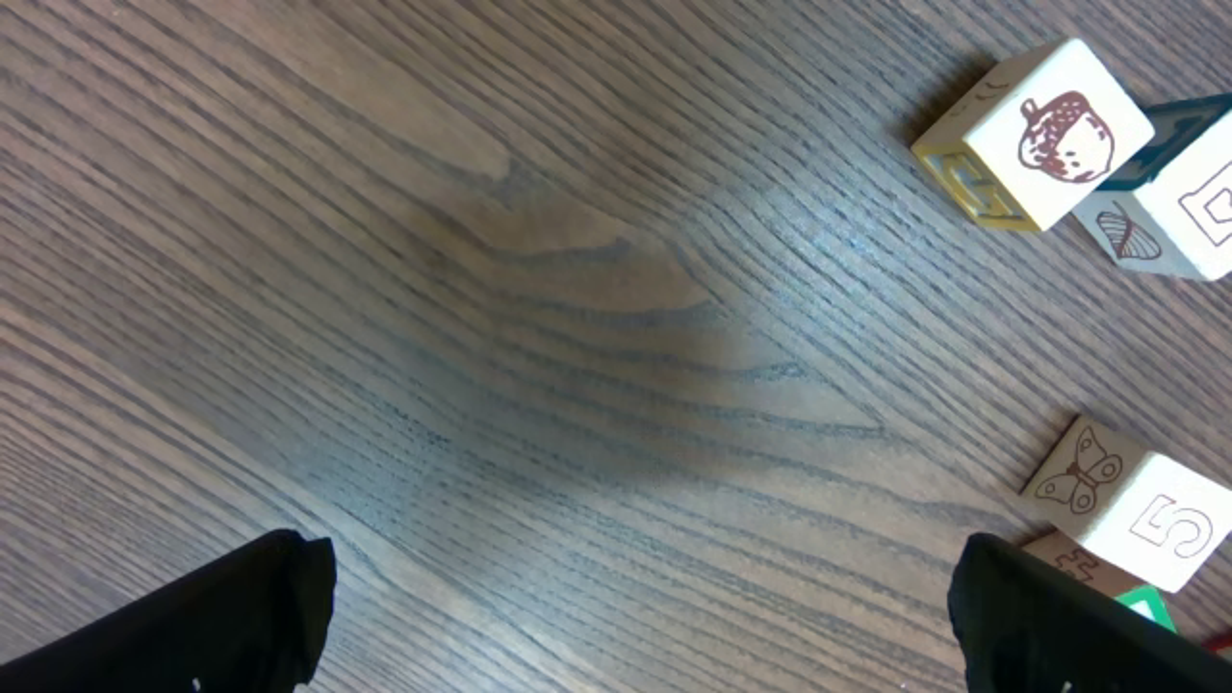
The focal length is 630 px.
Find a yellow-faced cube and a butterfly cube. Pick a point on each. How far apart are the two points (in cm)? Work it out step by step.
Yellow-faced cube: pixel (1046, 128), depth ≈ 13.8 cm
Butterfly cube: pixel (1136, 507), depth ≈ 15.9 cm
Difference across the image ≈ 9.7 cm
Depth difference = 15.9 - 13.8 = 2.1 cm
Straight-line distance = sqrt(difference across the image^2 + depth difference^2) = sqrt(9.7^2 + 2.1^2) = 9.9 cm
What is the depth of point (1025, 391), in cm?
18.4
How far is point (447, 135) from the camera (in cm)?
17.1
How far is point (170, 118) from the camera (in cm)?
17.2
